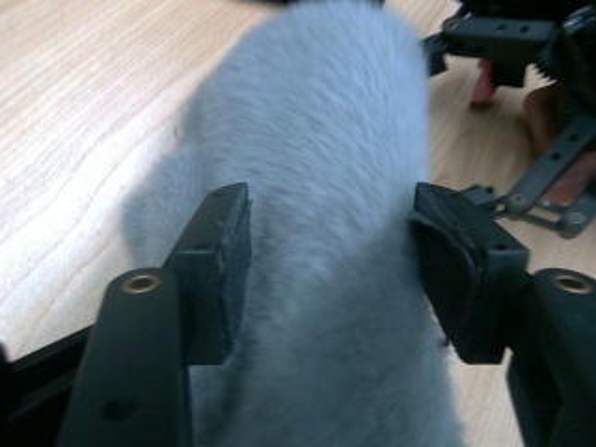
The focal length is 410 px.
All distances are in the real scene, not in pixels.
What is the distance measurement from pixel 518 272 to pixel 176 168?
5.40 inches

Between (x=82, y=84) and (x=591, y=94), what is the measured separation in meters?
0.221

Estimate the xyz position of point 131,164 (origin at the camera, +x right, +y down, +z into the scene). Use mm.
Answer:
(-72, -25, 175)

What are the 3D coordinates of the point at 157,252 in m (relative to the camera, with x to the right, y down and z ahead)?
(-0.054, 0.011, 0.155)

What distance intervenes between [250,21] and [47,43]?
10.2 cm

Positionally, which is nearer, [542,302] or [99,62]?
[542,302]

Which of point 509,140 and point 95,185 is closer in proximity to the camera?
point 95,185

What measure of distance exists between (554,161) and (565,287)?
0.128 metres

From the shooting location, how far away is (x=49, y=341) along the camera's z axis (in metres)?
0.143

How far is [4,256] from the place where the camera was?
5.85 inches

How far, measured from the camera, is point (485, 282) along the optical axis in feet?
0.245

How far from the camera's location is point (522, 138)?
0.255 m

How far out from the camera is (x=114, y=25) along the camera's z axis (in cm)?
19.8

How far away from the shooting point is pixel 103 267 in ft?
0.515

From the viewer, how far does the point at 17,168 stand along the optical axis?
161mm

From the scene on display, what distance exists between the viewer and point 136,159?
0.177 metres

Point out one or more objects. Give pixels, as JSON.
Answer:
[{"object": "grey fur", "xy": [328, 187]}]

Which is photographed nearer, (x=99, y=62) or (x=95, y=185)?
(x=95, y=185)
